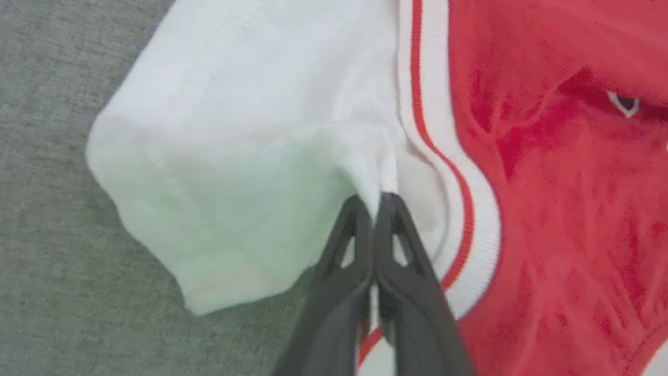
Let me know the depth of the spot at <539, 311>.
Approx. 13.3 cm

Depth of the spot at <383, 260> from the viewer?
Approx. 8.6 cm

how far away is the spot at <609, 84> from the camera in this shot
Approx. 15.1 cm

Camera distance of the spot at <469, 259>?
Approx. 12.3 cm

From the camera, how far is the spot at <88, 111>?
Approx. 12.3 cm

What's the z-distance of the spot at <501, 234> from the camera?
Approx. 13.0 cm

From the camera, how far is the spot at <30, 190>?
Approx. 11.8 cm

